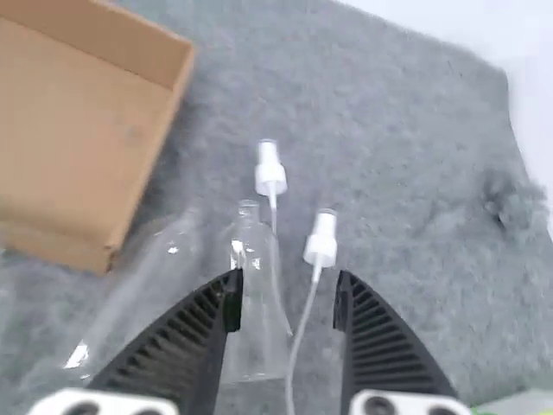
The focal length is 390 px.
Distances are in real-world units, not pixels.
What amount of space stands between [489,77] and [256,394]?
47.6 centimetres

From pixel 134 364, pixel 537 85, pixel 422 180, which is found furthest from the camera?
pixel 537 85

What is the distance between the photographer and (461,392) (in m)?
0.292

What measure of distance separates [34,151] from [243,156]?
137 mm

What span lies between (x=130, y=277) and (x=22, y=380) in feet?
0.238

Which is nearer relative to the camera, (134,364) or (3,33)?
(134,364)

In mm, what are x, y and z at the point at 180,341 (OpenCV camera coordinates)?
(-25, 32, 94)

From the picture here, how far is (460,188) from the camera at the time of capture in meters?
0.378

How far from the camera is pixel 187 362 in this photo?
0.291 ft

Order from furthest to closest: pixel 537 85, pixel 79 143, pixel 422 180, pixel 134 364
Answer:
pixel 537 85 → pixel 422 180 → pixel 79 143 → pixel 134 364

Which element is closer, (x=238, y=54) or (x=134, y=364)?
(x=134, y=364)

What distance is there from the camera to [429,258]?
12.90 inches

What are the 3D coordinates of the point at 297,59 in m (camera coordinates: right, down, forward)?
(0.013, -0.143, 0.375)

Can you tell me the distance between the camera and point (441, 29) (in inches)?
20.19

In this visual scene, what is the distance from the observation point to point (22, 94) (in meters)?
0.260

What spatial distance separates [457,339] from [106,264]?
0.262m

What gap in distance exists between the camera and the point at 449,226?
1.152 ft

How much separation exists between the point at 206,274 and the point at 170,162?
0.084 meters

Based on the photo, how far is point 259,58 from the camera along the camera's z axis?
35.8cm

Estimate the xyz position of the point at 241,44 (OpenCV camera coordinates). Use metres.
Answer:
(-0.039, -0.150, 0.359)

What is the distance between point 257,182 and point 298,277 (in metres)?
0.075

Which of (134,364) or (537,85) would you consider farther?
(537,85)

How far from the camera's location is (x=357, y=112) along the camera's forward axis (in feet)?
1.201
